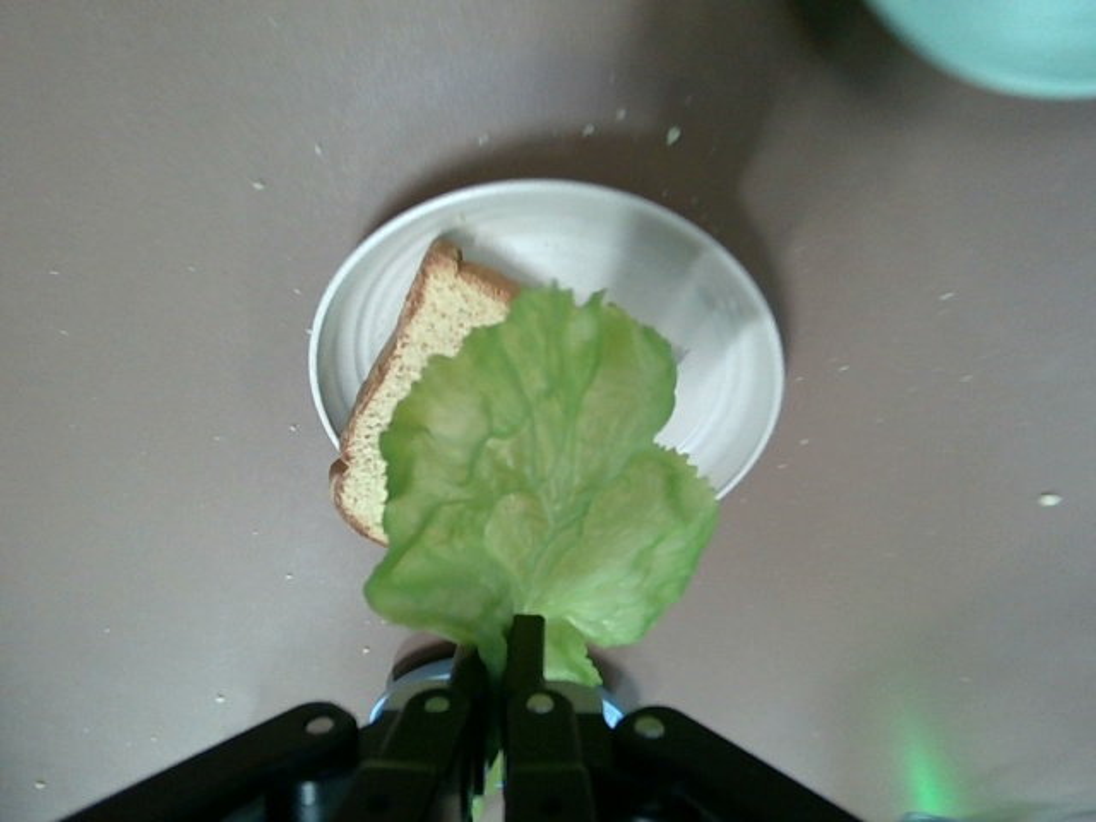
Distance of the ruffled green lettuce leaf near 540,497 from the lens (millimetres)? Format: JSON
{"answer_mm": 163}
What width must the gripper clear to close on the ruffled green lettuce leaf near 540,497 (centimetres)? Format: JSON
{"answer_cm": 8.5}
